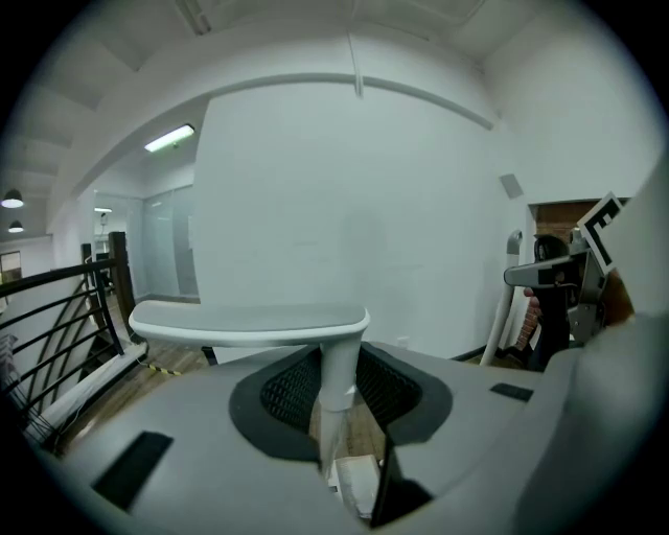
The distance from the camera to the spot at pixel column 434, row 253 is 886 millimeters.
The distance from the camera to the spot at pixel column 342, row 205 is 800 millimeters.
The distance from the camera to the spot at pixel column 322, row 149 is 742 millimeters.
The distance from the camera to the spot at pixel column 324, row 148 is 742 millimeters.
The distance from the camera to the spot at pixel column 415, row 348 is 980 millimeters.
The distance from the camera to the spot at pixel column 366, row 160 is 770 millimeters.
